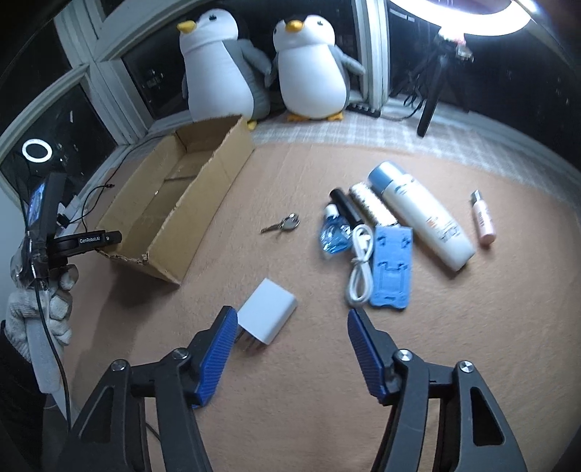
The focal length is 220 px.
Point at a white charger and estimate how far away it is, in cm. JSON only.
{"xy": [267, 314], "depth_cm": 17.7}
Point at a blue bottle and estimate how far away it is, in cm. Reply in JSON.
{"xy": [332, 236], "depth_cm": 21.7}
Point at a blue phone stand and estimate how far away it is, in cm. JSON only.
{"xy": [392, 265], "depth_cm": 19.0}
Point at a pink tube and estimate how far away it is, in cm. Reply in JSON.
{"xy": [481, 221], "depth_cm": 18.7}
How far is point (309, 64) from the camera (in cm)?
26.6
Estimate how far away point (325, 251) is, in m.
0.223
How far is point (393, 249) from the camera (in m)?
0.194
